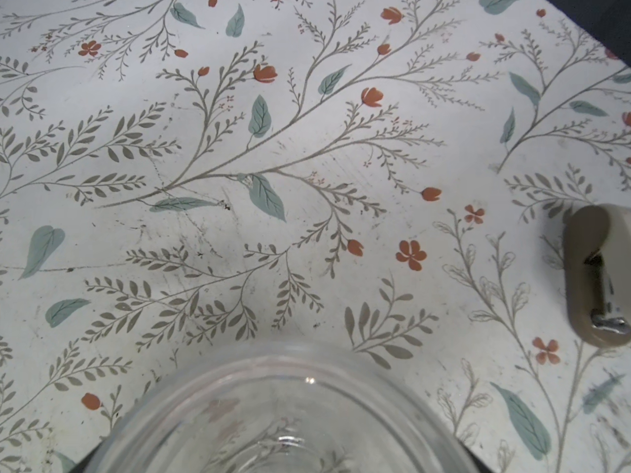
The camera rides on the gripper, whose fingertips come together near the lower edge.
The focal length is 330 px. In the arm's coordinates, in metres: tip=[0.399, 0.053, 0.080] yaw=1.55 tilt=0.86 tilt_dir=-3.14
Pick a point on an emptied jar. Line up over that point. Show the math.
Emptied jar: at (278, 457)
Where the gripper would land: (289, 439)
Offset right in the picture ≈ -0.005 m
Offset up in the picture ≈ -0.008 m
Picture right, in the arm's axes = (cos(yaw), sin(yaw)) = (cos(1.55), sin(1.55)) = (0.021, 1.000)
Picture up, in the arm's axes = (-sin(yaw), cos(yaw)) = (-1.000, 0.021)
Move = offset right × picture right + offset up × picture up = -0.005 × (0.021, 1.000) + (-0.008) × (-1.000, 0.021) = (0.008, -0.005) m
New position = tip + move = (0.399, 0.053) + (0.008, -0.005) = (0.407, 0.048) m
Distance to move = √(0.008² + (-0.005)²) = 0.009 m
Lined up before the move (within 0.02 m)? 0.009 < 0.02, so yes
